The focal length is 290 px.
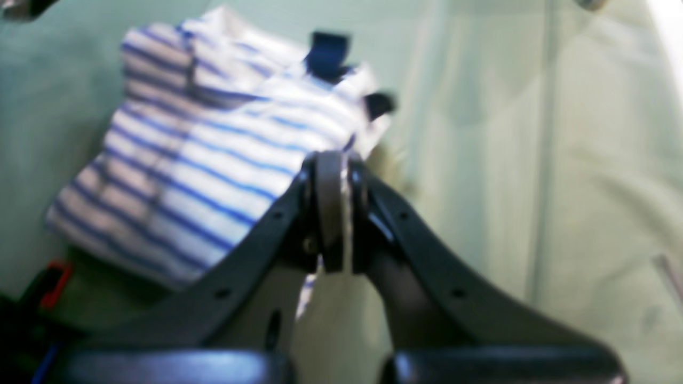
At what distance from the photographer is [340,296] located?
0.229 meters

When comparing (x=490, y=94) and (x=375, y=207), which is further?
(x=490, y=94)

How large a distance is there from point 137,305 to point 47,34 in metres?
0.294

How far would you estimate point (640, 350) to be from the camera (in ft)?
0.732

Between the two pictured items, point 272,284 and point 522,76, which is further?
point 522,76

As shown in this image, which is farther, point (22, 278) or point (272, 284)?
point (22, 278)

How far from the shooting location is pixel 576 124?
294 mm

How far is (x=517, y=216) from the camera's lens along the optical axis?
25.5 cm

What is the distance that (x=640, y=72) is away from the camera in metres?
0.318

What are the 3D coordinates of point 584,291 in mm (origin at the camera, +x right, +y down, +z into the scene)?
(198, 81, 237)

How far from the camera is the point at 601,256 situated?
0.248m

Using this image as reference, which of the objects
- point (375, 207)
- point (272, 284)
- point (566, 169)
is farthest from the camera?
point (566, 169)

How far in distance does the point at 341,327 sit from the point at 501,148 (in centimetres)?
21.7

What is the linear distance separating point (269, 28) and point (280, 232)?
0.300 meters

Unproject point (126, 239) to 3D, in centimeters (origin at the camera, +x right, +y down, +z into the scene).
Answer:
(-14.3, 3.1, 19.2)

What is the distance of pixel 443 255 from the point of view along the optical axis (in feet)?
0.223

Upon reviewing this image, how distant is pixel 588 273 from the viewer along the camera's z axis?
0.242 meters

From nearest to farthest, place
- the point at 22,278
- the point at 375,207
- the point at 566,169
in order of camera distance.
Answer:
the point at 375,207 < the point at 22,278 < the point at 566,169

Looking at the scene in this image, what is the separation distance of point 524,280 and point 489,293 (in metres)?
0.221

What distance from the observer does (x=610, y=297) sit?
23.7cm

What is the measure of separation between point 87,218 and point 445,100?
311 mm

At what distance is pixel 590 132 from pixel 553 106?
0.145ft

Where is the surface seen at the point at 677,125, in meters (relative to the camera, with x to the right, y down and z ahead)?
(0.343, -0.069, 0.291)
